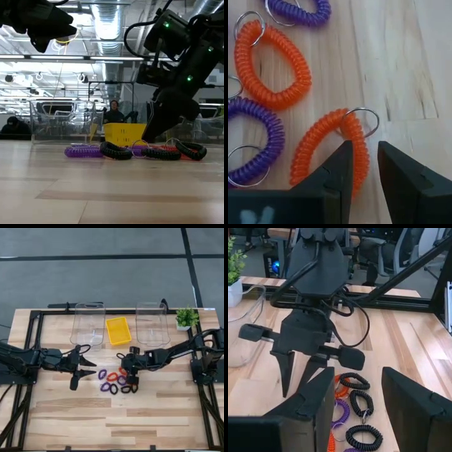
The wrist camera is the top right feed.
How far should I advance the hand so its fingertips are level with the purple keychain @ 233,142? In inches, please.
0.4 in
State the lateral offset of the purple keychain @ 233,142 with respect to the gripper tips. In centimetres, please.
7.7 cm to the left
